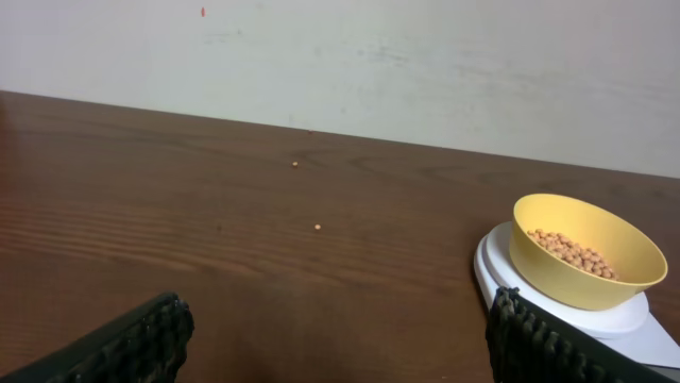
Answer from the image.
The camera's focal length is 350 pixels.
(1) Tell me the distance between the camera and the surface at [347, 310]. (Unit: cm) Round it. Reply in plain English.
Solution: The distance from the camera to the surface at [347, 310] is 30 cm.
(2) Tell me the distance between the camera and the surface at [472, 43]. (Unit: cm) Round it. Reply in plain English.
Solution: The distance from the camera to the surface at [472, 43] is 54 cm.
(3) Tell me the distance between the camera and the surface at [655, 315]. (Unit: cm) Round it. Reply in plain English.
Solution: The distance from the camera to the surface at [655, 315] is 34 cm.
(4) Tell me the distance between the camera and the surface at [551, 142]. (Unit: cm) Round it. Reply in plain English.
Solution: The distance from the camera to the surface at [551, 142] is 63 cm.
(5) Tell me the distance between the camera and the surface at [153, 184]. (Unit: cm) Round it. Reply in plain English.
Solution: The distance from the camera to the surface at [153, 184] is 41 cm.
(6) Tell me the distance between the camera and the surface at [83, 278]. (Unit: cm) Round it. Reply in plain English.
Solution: The distance from the camera to the surface at [83, 278] is 29 cm.
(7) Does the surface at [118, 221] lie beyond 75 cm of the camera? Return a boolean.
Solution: false
